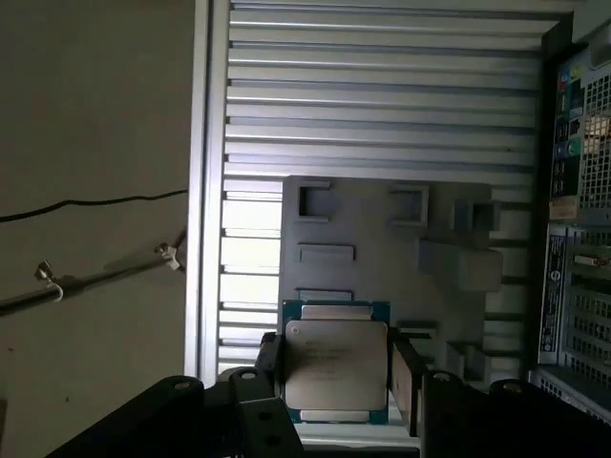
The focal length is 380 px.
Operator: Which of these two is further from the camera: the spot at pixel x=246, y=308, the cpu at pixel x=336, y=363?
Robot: the spot at pixel x=246, y=308
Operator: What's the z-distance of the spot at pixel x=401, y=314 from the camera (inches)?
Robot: ~15.6 in
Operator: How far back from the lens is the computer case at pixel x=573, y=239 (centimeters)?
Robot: ~36.6 cm
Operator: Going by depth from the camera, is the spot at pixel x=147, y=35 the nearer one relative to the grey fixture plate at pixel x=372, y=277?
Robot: no
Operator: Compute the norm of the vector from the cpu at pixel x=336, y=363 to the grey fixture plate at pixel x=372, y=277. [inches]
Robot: ~9.6 in
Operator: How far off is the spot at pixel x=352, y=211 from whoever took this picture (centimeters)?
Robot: ~39.3 cm
